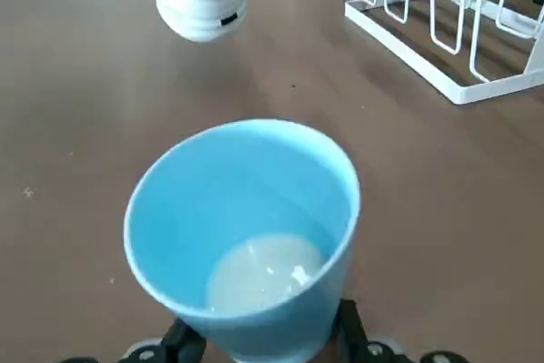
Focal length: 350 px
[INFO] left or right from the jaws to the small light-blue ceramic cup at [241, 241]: left
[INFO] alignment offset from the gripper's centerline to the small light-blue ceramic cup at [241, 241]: 1.5 cm to the left and 2.8 cm up
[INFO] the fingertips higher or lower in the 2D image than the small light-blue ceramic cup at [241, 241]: lower
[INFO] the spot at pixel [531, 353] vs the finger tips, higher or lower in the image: lower
